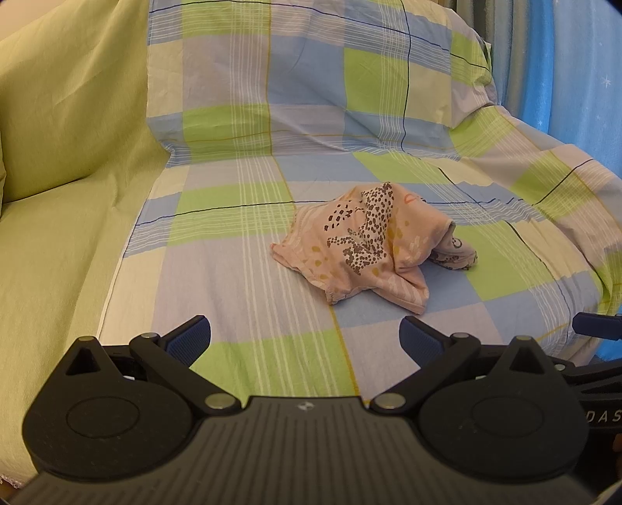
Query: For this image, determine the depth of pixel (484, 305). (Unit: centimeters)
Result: I'd say 29.2 cm.
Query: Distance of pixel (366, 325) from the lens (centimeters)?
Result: The depth is 26.6 cm.
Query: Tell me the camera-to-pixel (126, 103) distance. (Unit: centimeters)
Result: 43.9 cm, roughly.
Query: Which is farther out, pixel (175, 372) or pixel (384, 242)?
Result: Pixel (384, 242) is deeper.
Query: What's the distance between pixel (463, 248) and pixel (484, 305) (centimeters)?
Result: Looks like 7.3 cm.
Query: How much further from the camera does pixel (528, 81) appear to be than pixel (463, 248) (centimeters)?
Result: That's about 26.5 cm.
